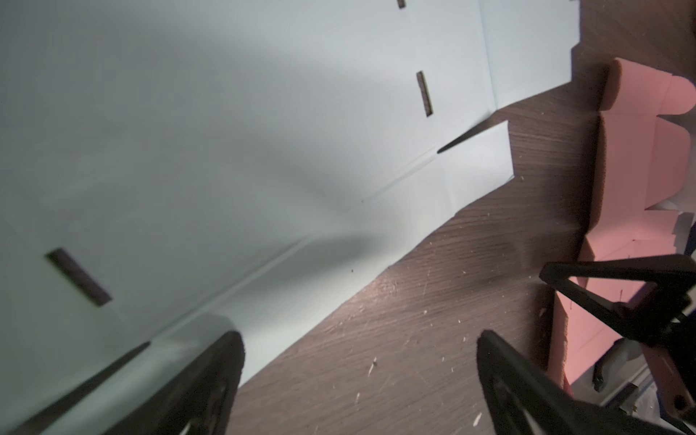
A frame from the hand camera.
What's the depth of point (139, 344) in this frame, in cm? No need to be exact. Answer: Around 8 cm.
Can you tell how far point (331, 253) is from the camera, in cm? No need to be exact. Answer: I'd say 11 cm.
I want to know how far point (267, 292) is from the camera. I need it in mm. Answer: About 101 mm from the camera.
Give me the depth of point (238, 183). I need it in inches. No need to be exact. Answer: Its depth is about 4 in.
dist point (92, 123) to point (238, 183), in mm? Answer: Approximately 40 mm.
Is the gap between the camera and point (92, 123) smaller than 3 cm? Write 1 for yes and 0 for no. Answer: 0
